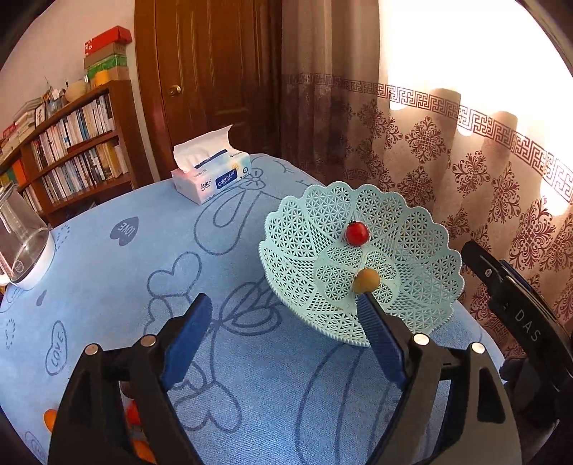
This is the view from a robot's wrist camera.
Q1. Depth reading at the spot at pixel (161, 238)?
[a] 46.0 centimeters
[b] 28.9 centimeters
[c] 73.3 centimeters
A1. [b] 28.9 centimeters

Q2. Next, the distance between the spot at pixel (441, 292) and the spot at pixel (203, 311).
[a] 21.6 centimeters
[b] 71.4 centimeters
[c] 39.3 centimeters
A2. [a] 21.6 centimeters

Q3. I'm trying to figure out if the spot at pixel (113, 161) or the spot at pixel (415, 179) is closer to the camera. Which?
[a] the spot at pixel (113, 161)
[b] the spot at pixel (415, 179)
A3. [b] the spot at pixel (415, 179)

Q4. What's the camera depth reading for the spot at pixel (441, 292)?
[a] 85.5 centimeters
[b] 17.8 centimeters
[c] 39.1 centimeters
A4. [b] 17.8 centimeters

